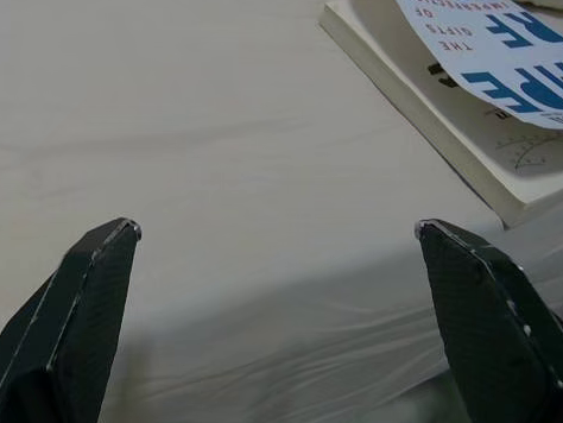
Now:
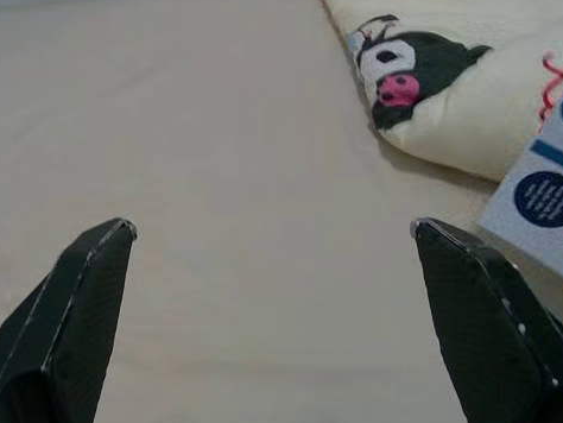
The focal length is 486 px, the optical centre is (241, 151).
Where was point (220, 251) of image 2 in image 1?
[59, 50]
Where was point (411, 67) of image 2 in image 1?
out of view
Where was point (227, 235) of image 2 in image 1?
[66, 36]
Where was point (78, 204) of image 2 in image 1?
out of view
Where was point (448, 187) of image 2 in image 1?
out of view
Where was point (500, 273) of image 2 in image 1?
on the gripper
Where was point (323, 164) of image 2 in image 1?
out of view
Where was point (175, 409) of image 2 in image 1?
[18, 191]
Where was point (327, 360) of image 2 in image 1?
[181, 125]
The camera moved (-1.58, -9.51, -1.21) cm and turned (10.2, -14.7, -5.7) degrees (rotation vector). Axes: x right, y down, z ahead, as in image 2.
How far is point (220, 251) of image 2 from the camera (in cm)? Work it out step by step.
Match in image 1: (59, 50)
Lens distortion: small
Corrected for the turn = (59, 50) rotated by (-10.2, 14.7, 5.7) degrees = (200, 131)
Disparity in y = 131 − 251 = -120 px
Pixels from centre = 131 − 151 = -20 px
Depth = (focal length × move down − pixels from centre × move ahead) ÷ disparity = (486 × (-9.51) − (-20) × (-1.21)) ÷ (-120) = (-4621.86 − 24.2) ÷ (-120) = -4646.06 ÷ (-120) = 38.7 cm
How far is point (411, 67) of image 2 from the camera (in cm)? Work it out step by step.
Match in image 1: out of view, so can't triangulate
Estimated depth ≈ 47.8 cm
